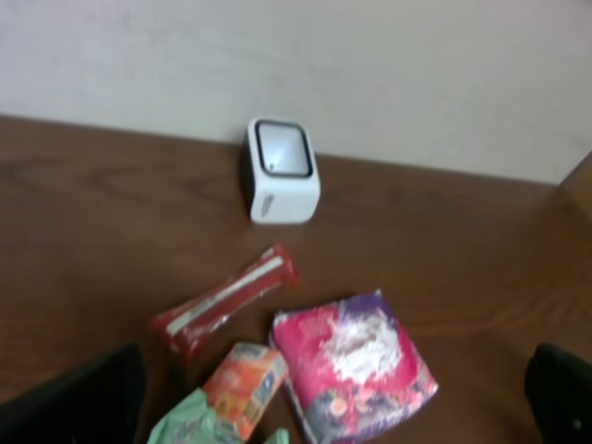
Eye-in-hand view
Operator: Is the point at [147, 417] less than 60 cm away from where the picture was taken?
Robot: Yep.
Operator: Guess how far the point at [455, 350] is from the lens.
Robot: 47.9 cm.
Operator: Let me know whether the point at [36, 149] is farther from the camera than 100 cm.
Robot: Nope.
